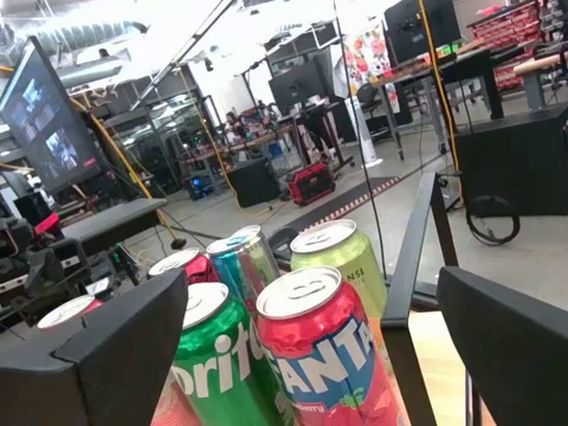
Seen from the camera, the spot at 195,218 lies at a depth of 4466 millimeters.
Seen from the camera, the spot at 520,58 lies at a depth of 2533 millimeters.
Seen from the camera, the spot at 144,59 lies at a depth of 4893 millimeters.
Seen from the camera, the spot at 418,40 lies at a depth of 2699 millimeters.
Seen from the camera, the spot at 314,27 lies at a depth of 4978 millimeters.
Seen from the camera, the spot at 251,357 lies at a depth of 257 millimeters.
